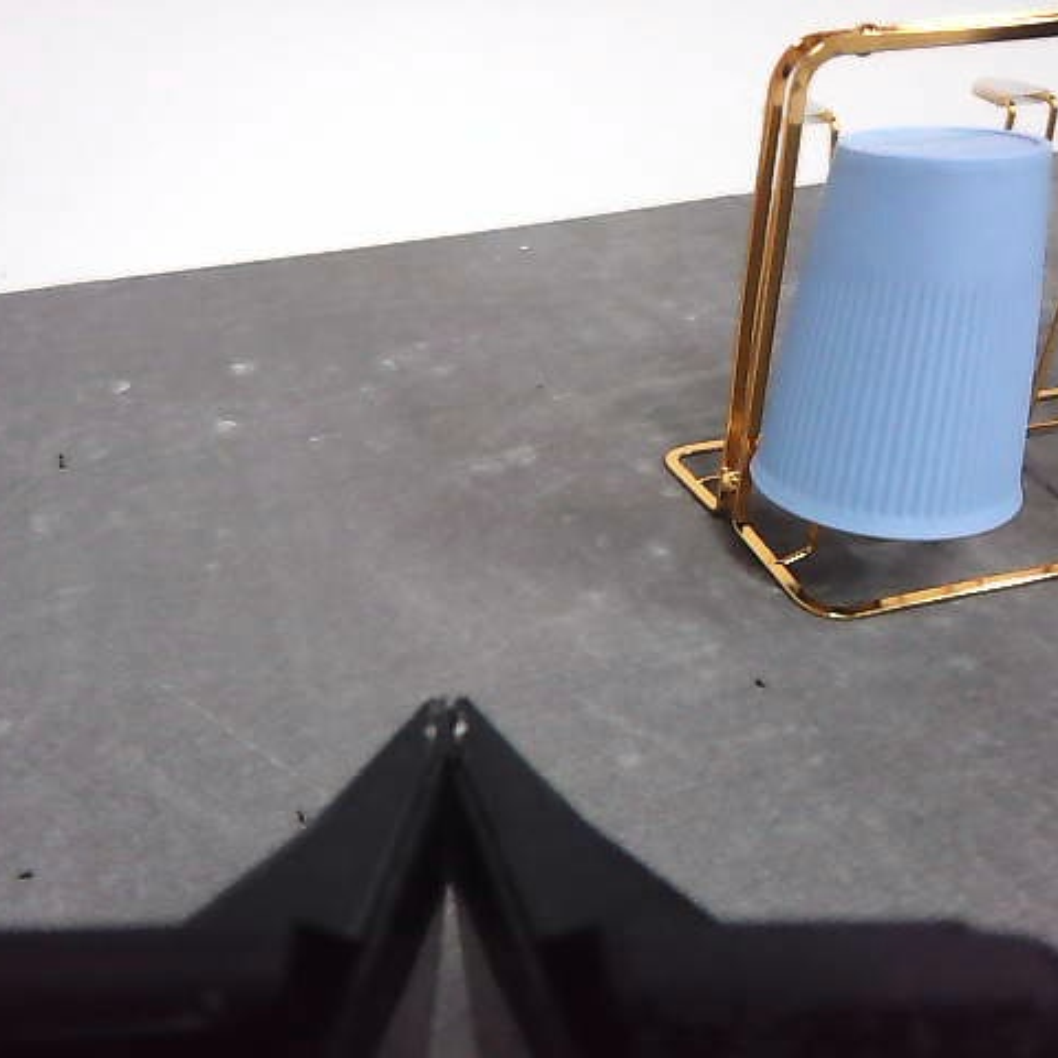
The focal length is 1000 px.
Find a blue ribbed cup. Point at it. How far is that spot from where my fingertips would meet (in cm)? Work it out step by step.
Where the fingertips would meet: at (445, 732), depth: about 13.3 cm
Blue ribbed cup: at (893, 439), depth: about 28.7 cm
Ahead = object depth - fingertip depth = 28.7 - 13.3 = 15.4 cm
Right of the fingertips: about 12.8 cm
Down from the fingertips: about -5.3 cm
Distance = sqrt(ahead^2 + right^2 + down^2) = sqrt(15.4^2 + 12.8^2 + (-5.3)^2) = 20.7 cm
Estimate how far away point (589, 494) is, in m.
0.406
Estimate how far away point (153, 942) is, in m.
0.056
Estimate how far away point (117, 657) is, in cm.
33.0
